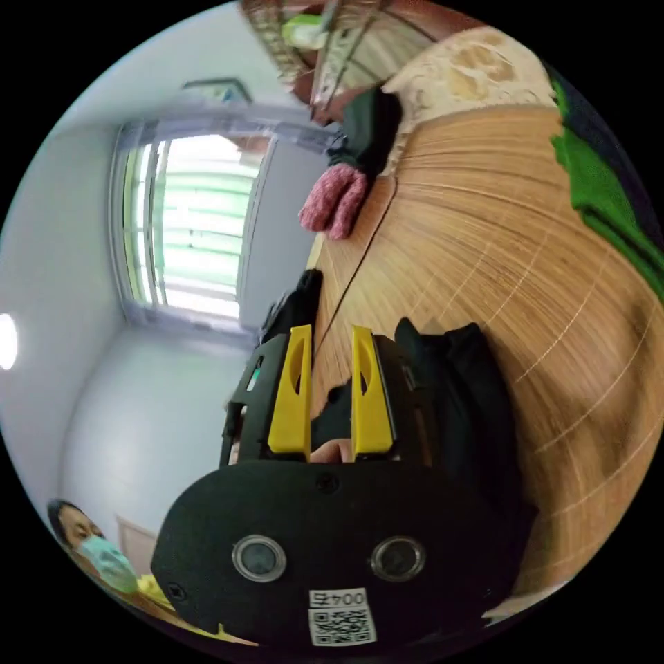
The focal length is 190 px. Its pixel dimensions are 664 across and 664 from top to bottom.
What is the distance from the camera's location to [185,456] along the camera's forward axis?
1.615 m

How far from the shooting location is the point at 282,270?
7.967 ft

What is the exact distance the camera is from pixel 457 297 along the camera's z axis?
24.1cm

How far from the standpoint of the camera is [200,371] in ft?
8.035

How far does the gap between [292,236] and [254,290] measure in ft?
3.237

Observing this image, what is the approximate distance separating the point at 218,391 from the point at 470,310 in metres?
2.936

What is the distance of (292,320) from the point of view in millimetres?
933

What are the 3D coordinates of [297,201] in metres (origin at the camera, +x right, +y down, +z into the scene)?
(-0.416, -1.513, 1.849)

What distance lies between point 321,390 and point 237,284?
8.123 feet

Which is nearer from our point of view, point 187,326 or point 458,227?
point 458,227

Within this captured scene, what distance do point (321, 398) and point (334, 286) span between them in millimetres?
447

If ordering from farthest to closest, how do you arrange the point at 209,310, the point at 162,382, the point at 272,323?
the point at 209,310 → the point at 162,382 → the point at 272,323

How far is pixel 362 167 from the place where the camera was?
1.648ft

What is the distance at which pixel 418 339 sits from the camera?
0.266 m

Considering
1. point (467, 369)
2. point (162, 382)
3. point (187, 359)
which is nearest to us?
point (467, 369)

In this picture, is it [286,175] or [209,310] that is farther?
[209,310]

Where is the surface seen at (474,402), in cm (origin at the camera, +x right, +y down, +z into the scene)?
(15.0, 7.1, 16.6)

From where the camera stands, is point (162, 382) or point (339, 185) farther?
point (162, 382)

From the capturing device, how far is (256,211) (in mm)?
1877

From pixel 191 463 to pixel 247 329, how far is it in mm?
2193

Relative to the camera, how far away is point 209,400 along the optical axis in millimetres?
2235

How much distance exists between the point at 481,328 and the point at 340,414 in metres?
0.412

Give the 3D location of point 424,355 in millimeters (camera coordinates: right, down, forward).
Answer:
(124, 27, 245)
